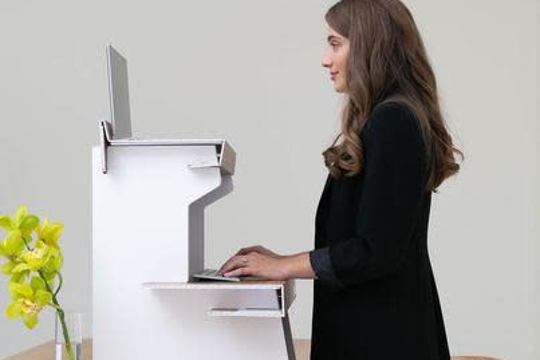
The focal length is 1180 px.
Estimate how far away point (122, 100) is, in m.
2.506
